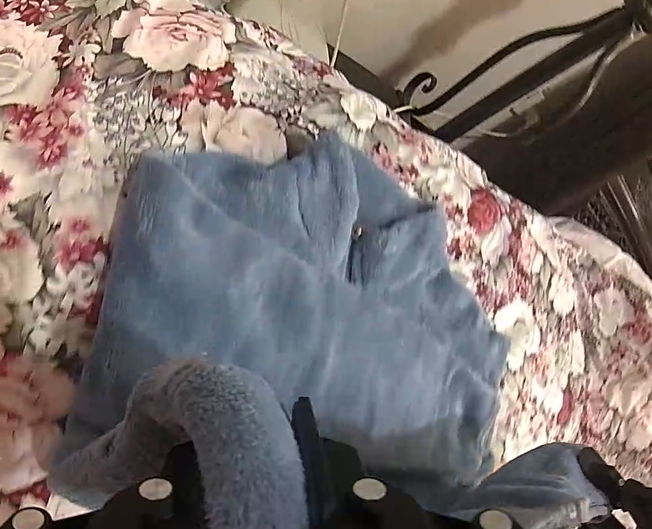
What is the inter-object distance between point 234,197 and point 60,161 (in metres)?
0.12

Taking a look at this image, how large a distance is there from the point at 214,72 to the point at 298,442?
0.30 metres

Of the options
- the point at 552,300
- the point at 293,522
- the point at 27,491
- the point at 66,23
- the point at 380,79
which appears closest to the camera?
the point at 293,522

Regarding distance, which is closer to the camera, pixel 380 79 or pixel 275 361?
pixel 275 361

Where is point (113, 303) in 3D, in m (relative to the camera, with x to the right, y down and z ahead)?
(-0.115, 0.019, 0.201)

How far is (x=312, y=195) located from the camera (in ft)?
0.98

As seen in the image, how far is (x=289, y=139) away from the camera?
320mm

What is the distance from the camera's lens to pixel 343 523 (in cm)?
6.9

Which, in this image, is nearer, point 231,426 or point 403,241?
point 231,426

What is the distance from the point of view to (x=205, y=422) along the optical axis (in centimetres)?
8.8

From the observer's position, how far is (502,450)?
1.224 ft

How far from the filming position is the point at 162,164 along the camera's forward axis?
0.784 feet

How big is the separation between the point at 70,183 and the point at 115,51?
0.12 metres

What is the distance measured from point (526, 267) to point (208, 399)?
0.51 metres

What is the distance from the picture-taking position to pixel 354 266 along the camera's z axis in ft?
1.05

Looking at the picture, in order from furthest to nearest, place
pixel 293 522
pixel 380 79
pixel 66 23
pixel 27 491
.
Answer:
1. pixel 380 79
2. pixel 66 23
3. pixel 27 491
4. pixel 293 522

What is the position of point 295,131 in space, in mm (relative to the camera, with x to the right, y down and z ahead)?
(-22, -110, 325)

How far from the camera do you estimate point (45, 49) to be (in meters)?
0.22

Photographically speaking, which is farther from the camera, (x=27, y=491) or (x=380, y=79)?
(x=380, y=79)

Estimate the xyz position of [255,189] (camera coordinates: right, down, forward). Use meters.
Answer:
(-0.048, -0.053, 0.278)

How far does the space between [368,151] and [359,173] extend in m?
0.04

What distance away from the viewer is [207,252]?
0.24 metres

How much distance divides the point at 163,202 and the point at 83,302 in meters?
0.08
